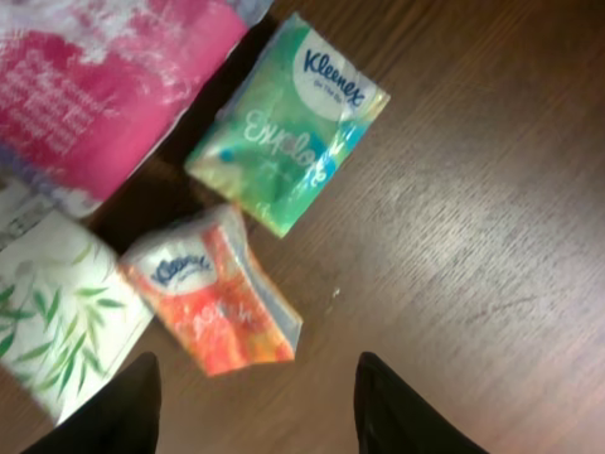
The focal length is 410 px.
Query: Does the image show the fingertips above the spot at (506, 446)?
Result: yes
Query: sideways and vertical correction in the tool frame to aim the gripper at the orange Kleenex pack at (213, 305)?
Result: left: 1.7 centimetres, down: 3.4 centimetres
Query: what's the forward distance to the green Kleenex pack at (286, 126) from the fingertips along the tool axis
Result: roughly 8.4 centimetres
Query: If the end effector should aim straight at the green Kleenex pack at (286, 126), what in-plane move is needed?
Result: right: 1.3 centimetres, up: 4.1 centimetres
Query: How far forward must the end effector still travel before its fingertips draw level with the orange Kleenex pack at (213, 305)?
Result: roughly 7.5 centimetres
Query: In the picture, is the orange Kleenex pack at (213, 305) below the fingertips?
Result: no
